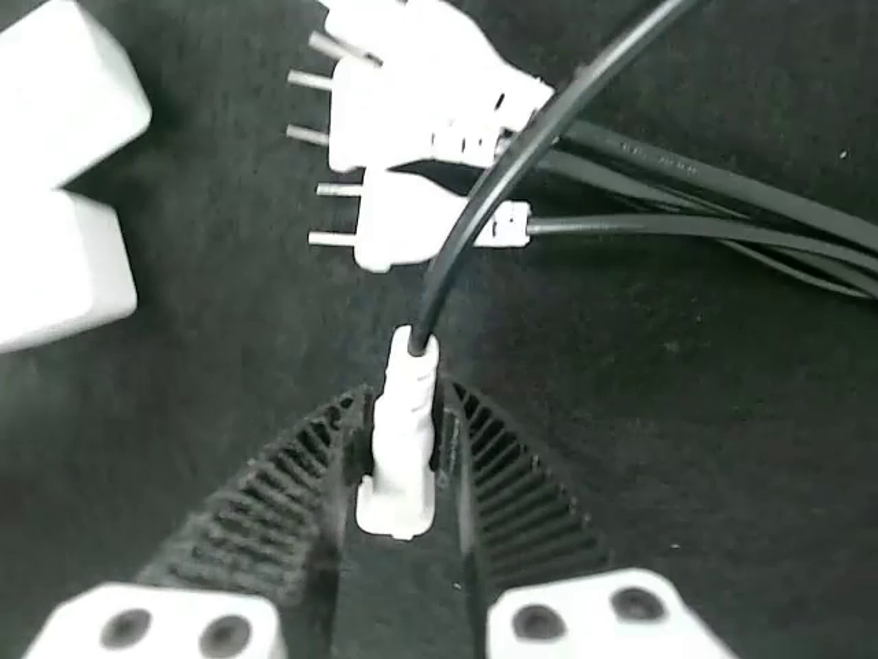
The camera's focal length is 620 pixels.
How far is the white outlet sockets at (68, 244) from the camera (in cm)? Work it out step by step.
Real size ≈ 3.4 cm
Endpoints: (68, 194), (68, 335)
Size in pixels = 335 − 194 = 141 px
Distance from the camera = focal length × real size / size in pixels = 620 × 3.4 / 141 = 15.0 cm
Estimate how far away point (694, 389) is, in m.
0.155
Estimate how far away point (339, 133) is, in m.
0.140
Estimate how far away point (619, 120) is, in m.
0.146
